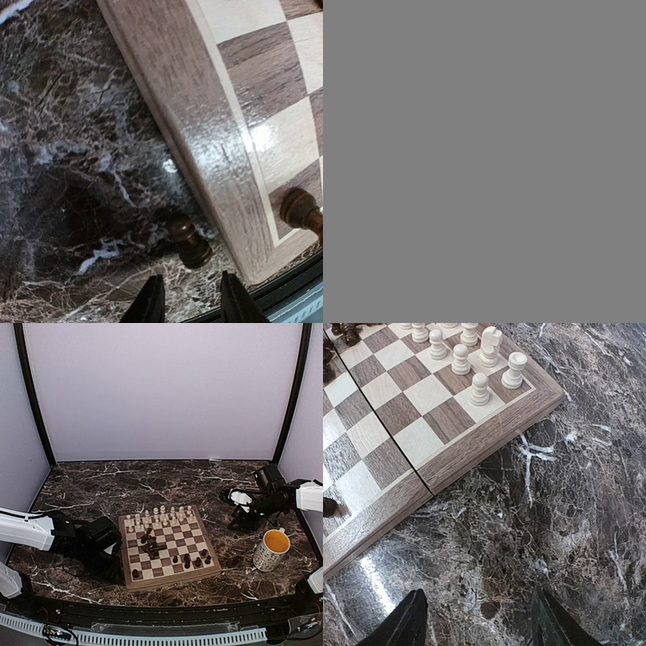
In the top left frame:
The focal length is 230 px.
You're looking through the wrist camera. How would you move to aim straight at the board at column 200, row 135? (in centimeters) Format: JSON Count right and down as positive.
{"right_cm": 0.1, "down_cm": -6.6}

